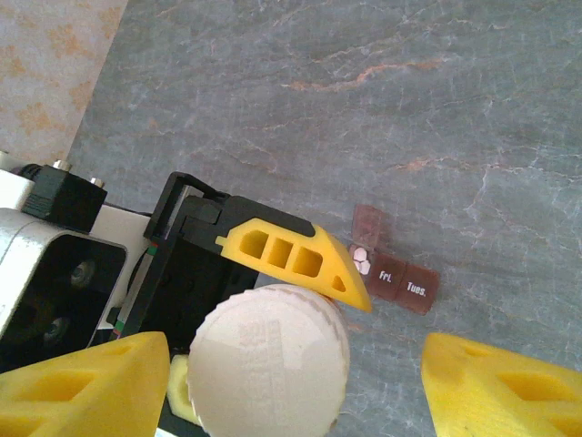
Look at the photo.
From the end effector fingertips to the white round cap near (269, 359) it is 1cm.
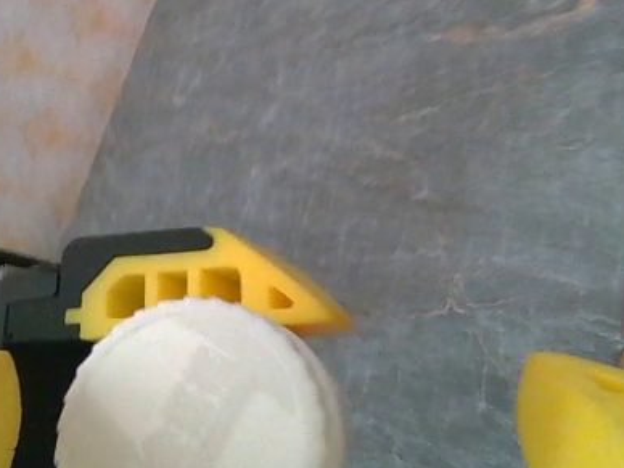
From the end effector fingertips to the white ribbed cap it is 1cm.
